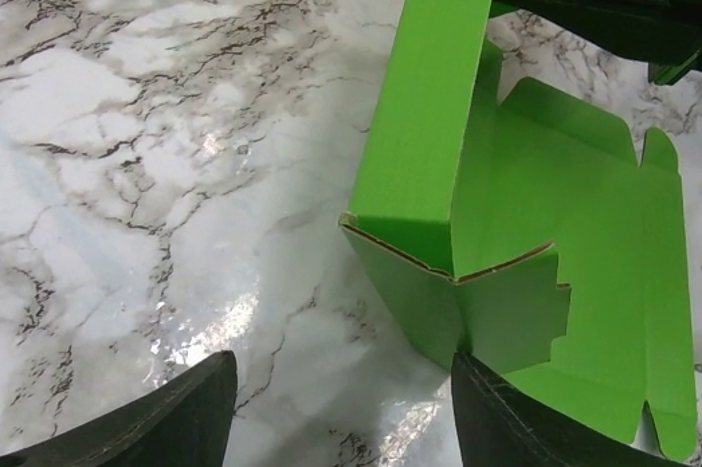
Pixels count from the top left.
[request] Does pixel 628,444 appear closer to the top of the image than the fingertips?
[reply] no
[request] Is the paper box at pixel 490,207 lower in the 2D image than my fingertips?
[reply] no
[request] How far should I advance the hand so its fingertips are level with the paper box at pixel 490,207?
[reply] about 9.1 cm
